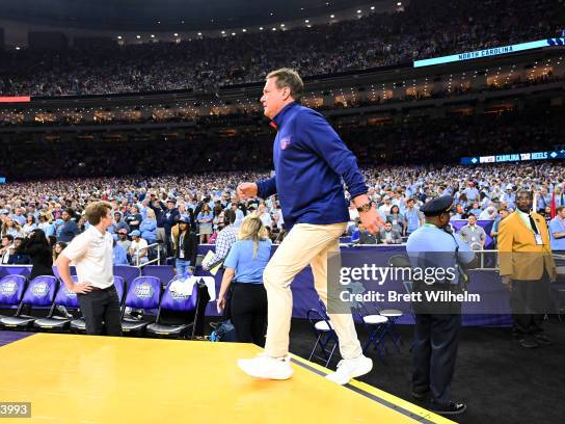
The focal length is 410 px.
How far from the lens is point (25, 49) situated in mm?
43183

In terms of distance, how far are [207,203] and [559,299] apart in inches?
370

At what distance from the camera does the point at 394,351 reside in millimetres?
5684

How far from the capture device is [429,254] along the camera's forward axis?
161 inches

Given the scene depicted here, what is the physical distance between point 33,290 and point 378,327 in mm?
5084

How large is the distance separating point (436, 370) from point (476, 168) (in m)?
26.7

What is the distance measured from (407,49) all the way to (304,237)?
3638 cm

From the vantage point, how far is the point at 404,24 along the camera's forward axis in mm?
37331

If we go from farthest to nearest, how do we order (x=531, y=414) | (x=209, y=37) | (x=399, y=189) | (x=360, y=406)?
(x=209, y=37), (x=399, y=189), (x=531, y=414), (x=360, y=406)

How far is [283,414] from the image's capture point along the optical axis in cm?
194

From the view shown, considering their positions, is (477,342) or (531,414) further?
(477,342)

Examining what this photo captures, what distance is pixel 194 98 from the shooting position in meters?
37.8

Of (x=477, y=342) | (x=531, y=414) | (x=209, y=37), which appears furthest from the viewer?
(x=209, y=37)

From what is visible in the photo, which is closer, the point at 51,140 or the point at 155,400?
the point at 155,400

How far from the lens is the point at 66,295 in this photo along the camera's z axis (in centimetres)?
594

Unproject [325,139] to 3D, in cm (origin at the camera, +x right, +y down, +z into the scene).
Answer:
(23, -38, 214)

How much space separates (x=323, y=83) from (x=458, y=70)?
10457 mm

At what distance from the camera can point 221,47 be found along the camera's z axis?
1675 inches

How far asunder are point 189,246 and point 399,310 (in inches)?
153

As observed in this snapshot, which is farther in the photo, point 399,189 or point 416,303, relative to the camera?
point 399,189

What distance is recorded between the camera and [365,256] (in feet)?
20.9

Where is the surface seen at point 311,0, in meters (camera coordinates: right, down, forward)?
(2.96, -22.07, 42.49)

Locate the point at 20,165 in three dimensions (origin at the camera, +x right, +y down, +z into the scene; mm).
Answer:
(-25564, -4506, 38785)
